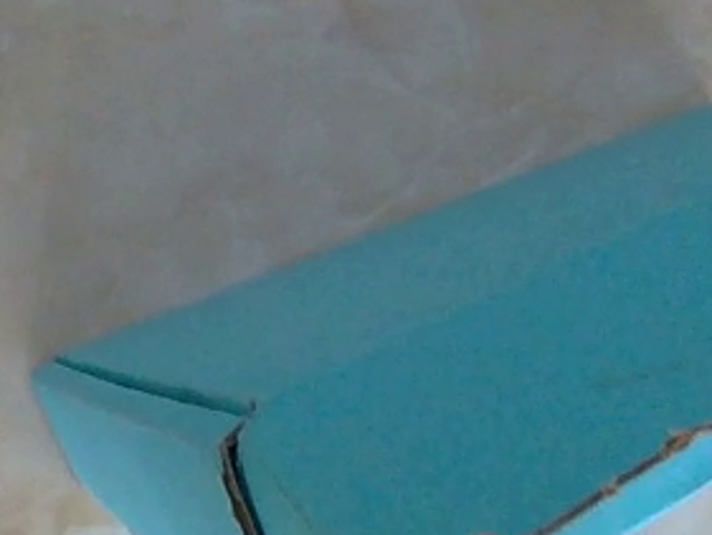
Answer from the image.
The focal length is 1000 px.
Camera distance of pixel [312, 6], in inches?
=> ~9.5 inches.
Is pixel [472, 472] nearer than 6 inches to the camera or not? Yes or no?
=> Yes.
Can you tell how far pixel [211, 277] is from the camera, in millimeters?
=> ~227 millimeters.
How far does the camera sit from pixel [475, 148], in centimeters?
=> ~25.8 centimeters.
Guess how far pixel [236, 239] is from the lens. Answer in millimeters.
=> ~229 millimeters.
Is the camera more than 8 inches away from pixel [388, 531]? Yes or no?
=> No.
